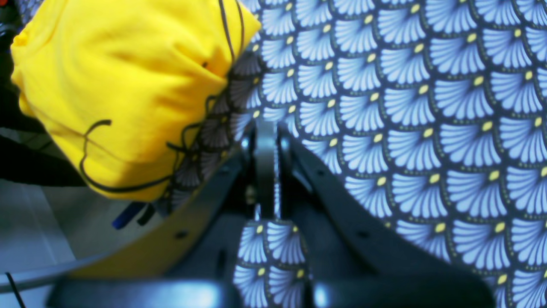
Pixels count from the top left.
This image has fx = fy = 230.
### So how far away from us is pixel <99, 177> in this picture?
Roughly 145 millimetres from the viewpoint.

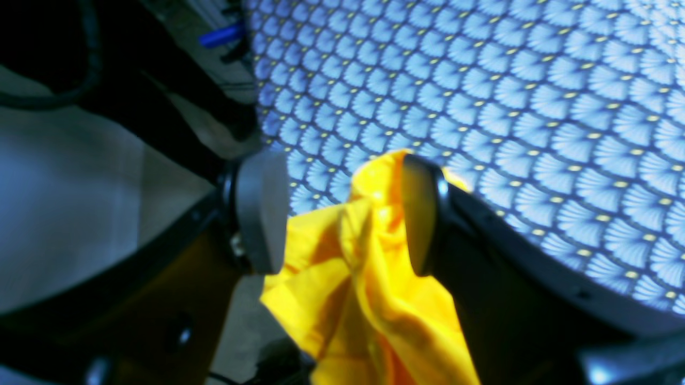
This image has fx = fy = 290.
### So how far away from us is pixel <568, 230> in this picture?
Roughly 197 millimetres from the viewpoint.

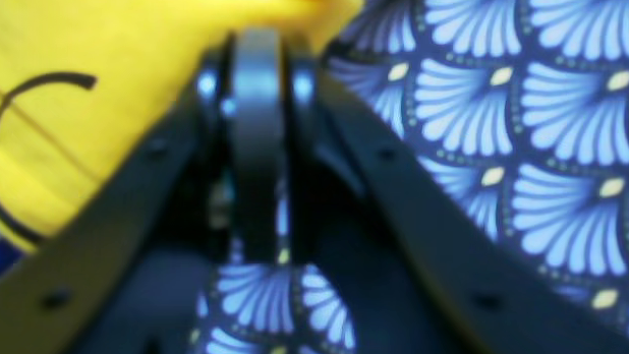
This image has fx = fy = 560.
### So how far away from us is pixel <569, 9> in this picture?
Roughly 149 millimetres from the viewpoint.

